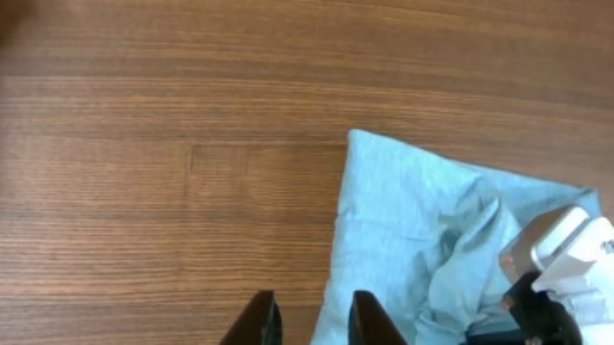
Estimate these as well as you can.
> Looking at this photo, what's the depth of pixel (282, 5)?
Maybe 396 mm.
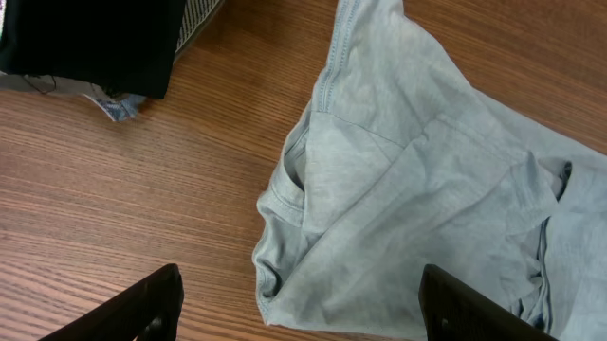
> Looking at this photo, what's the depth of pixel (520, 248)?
Maybe 265 mm.
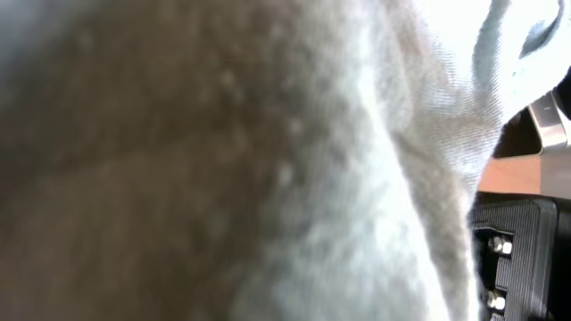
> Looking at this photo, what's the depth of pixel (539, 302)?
Maybe 101 mm.
